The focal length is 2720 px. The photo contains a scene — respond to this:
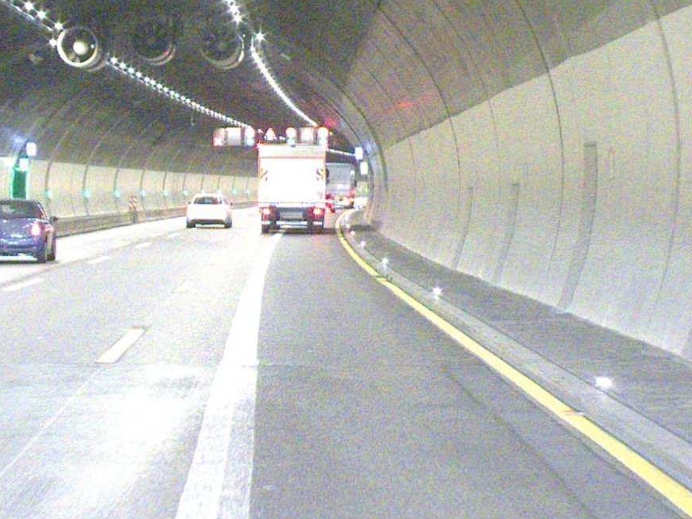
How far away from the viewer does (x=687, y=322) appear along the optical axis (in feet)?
79.7

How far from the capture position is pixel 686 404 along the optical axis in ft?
60.9

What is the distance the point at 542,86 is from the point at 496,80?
752cm

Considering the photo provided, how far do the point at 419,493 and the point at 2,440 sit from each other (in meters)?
3.43

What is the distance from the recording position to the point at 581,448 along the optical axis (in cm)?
1625

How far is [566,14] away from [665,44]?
6.95 m

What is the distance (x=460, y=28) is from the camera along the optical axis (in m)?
46.9

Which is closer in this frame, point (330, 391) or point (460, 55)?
point (330, 391)

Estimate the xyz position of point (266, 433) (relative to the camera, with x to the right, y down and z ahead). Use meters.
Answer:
(-0.50, 1.09, 17.14)

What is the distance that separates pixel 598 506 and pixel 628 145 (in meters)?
17.5

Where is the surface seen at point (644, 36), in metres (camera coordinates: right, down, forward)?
(3.02, -2.24, 27.56)

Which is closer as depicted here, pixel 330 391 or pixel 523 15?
pixel 330 391

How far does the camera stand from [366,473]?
48.8ft

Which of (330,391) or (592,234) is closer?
(330,391)

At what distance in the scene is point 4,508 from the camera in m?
12.8

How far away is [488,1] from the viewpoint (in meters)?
40.4

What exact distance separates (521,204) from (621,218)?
13351 millimetres

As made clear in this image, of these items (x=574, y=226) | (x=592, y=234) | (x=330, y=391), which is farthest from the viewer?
(x=574, y=226)

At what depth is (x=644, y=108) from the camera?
2879cm

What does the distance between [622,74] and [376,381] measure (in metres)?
9.27

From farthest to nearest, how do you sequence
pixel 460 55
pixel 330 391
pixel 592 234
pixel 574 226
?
pixel 460 55 → pixel 574 226 → pixel 592 234 → pixel 330 391

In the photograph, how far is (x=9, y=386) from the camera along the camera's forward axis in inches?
810

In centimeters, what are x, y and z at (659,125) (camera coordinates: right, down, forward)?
(320, -136, 2777)
